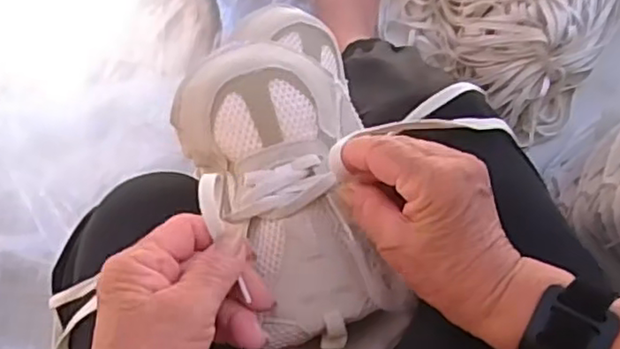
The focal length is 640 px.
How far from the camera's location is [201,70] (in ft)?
1.261

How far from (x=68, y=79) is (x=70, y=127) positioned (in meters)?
0.154

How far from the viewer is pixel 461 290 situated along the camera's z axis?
0.307 m

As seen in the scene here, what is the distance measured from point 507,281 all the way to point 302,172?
0.449ft

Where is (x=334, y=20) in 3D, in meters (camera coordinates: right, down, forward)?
(0.033, -0.183, 0.787)

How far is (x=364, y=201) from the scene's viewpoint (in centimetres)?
34.7

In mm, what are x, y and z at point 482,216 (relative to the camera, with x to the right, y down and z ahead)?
(87, 22, 313)

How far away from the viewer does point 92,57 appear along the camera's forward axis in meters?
0.830

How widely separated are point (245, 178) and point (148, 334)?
0.401 feet

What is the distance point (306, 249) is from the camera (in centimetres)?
37.4

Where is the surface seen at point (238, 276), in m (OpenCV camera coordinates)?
(-0.035, 0.054, 0.332)

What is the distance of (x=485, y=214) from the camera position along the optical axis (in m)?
0.316

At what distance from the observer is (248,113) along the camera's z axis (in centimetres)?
37.6

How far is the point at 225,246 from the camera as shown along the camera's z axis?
0.329m

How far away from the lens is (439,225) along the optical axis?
12.03 inches

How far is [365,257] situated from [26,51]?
0.621m
